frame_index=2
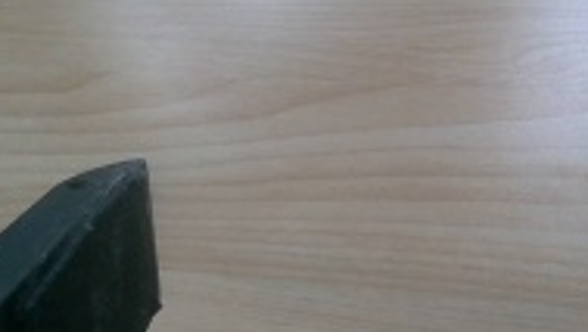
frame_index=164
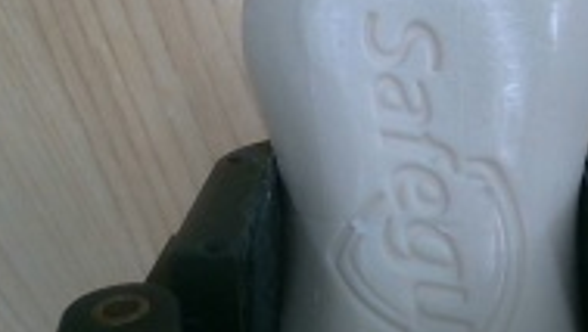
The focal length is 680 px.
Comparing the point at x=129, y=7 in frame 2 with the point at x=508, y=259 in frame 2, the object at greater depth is the point at x=129, y=7 in frame 2.
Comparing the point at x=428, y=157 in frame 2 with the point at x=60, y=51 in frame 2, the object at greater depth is the point at x=60, y=51 in frame 2.
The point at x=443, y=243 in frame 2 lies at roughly 16 cm from the camera.
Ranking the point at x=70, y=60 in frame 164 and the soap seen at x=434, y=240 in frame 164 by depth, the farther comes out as the point at x=70, y=60 in frame 164.
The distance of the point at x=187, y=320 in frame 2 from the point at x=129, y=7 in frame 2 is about 18 cm.
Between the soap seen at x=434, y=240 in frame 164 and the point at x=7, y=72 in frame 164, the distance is 12 cm.
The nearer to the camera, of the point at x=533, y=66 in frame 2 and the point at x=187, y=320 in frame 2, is the point at x=187, y=320 in frame 2.
